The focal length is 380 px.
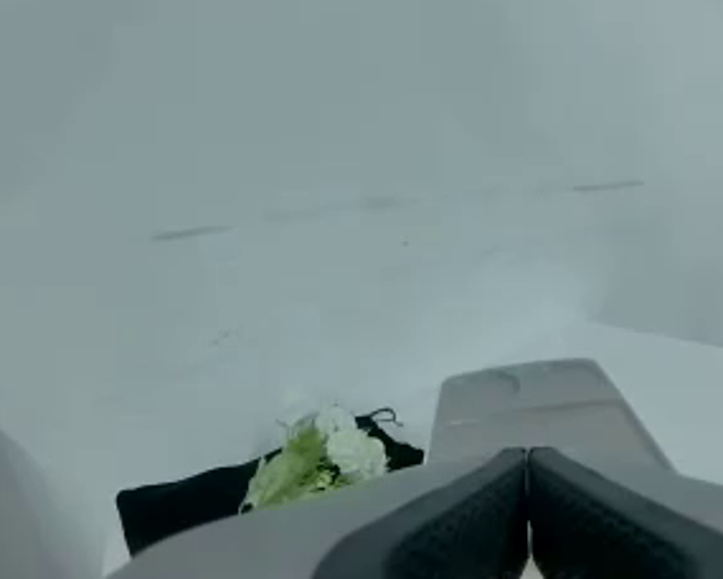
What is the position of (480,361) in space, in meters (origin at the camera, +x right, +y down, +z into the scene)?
(0.206, 0.133, 0.662)

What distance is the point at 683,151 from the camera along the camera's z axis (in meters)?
0.857

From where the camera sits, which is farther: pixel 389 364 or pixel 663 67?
pixel 663 67

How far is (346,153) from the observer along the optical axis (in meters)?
0.539

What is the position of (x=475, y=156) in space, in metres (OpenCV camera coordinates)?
(0.181, -0.228, 0.608)

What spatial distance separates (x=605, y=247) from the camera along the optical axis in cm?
75.9

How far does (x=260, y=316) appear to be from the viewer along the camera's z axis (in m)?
0.533

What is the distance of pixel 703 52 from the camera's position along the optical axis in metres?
0.862

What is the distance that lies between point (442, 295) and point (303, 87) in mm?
373

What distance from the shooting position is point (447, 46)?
55.8 cm

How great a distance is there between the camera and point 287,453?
0.424 metres

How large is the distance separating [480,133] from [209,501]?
2.135 feet

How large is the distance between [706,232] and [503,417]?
126.9 cm

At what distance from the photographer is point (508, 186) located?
64.0cm

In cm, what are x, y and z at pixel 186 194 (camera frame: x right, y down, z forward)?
(-21.6, -10.9, 48.1)

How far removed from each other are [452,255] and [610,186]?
0.475 metres

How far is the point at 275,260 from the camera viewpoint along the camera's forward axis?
529 mm

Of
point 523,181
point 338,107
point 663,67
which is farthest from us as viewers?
point 663,67

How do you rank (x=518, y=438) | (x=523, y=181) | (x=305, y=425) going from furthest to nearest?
(x=523, y=181), (x=305, y=425), (x=518, y=438)

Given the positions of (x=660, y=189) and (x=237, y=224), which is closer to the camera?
(x=237, y=224)

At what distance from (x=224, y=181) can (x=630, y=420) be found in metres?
0.530

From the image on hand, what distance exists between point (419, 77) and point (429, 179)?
6.39 inches

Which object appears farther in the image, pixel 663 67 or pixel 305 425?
pixel 663 67
